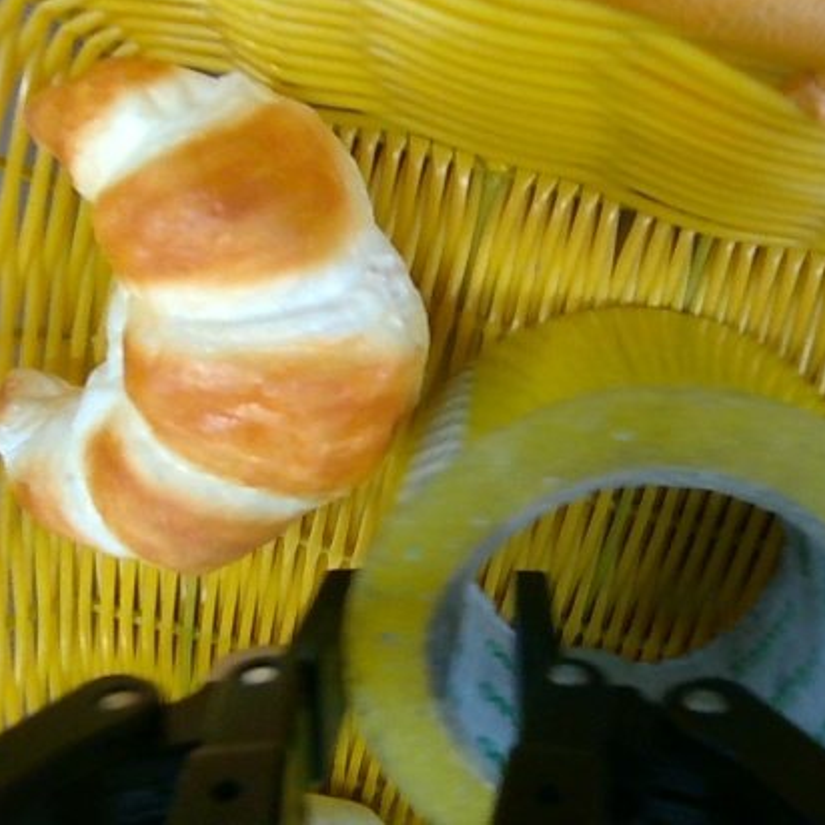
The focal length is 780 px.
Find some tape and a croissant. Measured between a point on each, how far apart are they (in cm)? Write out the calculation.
Tape: pixel (699, 443), depth: about 12.4 cm
Croissant: pixel (227, 317), depth: about 12.3 cm
Gap across the image: about 7.8 cm
Depth gap = 12.4 - 12.3 = 0.1 cm
Distance = sqrt(gap across the image^2 + depth gap^2) = sqrt(7.8^2 + 0.1^2) = 7.8 cm
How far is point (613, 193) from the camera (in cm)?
16.0
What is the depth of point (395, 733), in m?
0.145
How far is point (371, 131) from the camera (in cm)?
16.1
